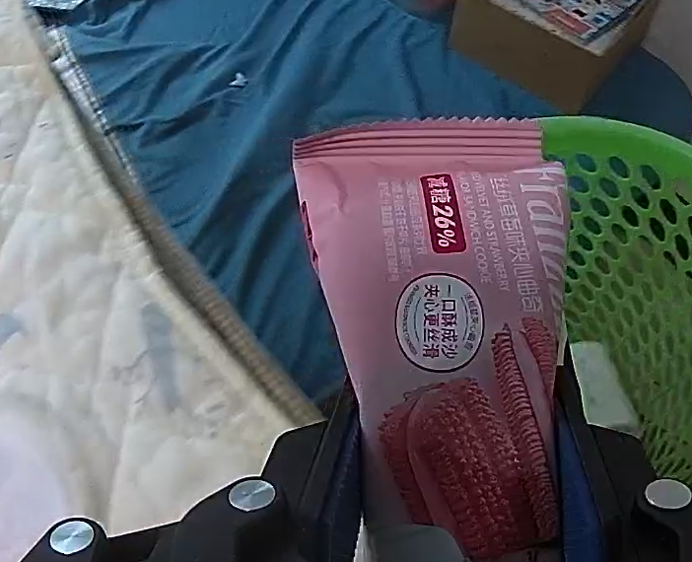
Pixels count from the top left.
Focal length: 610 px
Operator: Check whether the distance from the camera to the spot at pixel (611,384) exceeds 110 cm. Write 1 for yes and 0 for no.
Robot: 0
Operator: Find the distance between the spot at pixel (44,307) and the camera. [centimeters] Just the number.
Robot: 24.7
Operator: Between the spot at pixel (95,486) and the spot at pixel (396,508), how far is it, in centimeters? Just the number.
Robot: 15.6
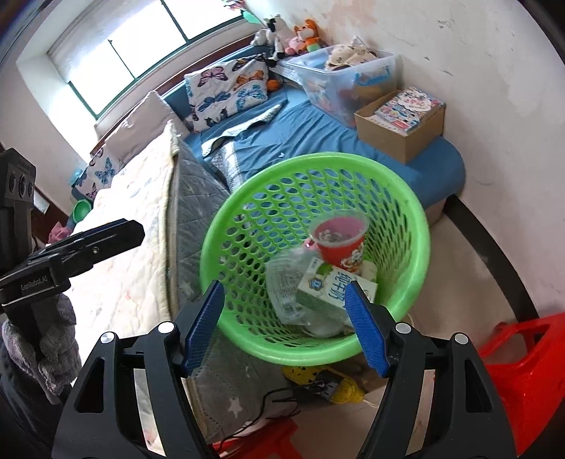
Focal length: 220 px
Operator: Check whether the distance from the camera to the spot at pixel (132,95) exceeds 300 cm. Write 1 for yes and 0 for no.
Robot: 0
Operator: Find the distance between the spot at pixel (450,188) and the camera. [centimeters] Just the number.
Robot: 54.8
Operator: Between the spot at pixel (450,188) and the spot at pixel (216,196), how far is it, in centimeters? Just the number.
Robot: 73.0
